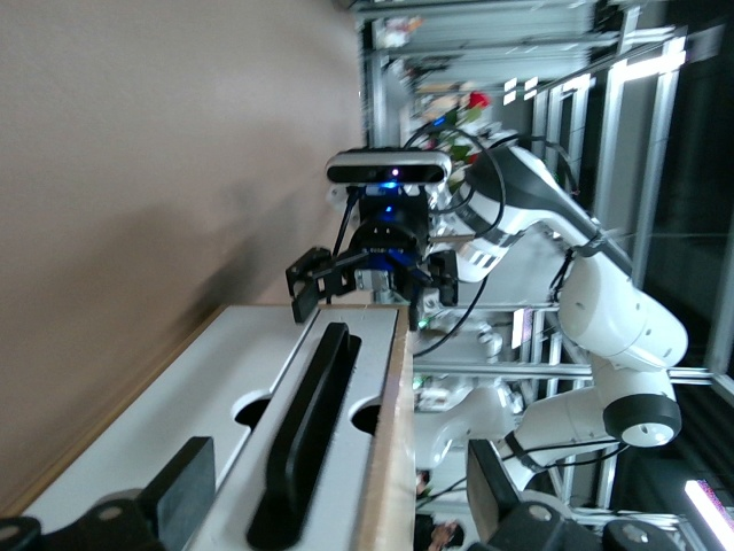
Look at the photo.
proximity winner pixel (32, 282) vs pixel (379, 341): pixel (32, 282)
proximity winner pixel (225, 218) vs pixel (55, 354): pixel (55, 354)
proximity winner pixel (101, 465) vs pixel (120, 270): pixel (101, 465)
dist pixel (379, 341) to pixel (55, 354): 0.24 m
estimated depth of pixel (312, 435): 0.27 m
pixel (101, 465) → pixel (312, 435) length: 0.14 m
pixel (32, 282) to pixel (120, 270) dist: 0.08 m
